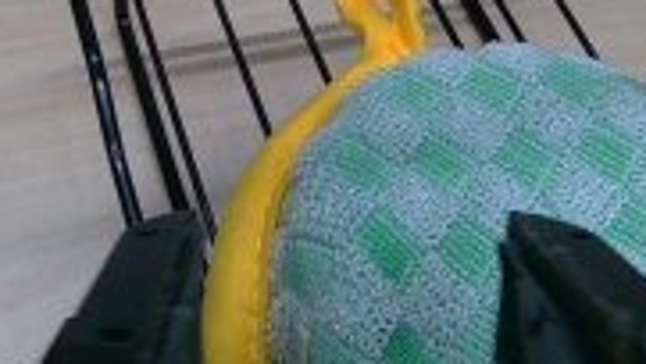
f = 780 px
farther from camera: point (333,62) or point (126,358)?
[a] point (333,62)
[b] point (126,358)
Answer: [a]
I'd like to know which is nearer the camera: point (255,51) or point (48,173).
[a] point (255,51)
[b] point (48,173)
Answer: [b]
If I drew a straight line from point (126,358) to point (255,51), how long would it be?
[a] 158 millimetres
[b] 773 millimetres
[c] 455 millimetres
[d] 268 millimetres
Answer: [a]
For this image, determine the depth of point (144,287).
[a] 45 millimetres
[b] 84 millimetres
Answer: [b]
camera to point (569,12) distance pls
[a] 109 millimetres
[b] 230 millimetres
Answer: [b]
